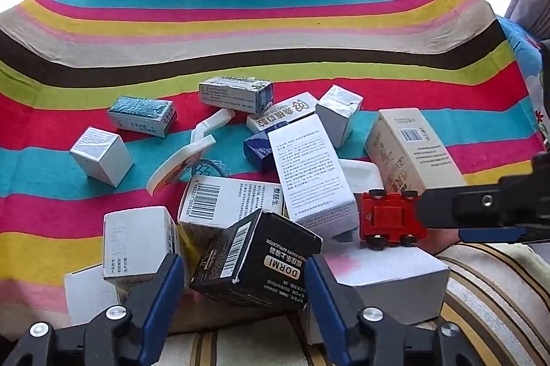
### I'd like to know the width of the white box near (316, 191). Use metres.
0.039 metres.

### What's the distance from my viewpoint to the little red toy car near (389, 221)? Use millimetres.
167 millimetres.

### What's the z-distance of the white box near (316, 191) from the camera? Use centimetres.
16.2 centimetres.

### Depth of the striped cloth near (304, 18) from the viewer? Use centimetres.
44.3 centimetres.

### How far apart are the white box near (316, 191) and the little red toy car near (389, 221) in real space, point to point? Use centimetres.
5.8 centimetres.

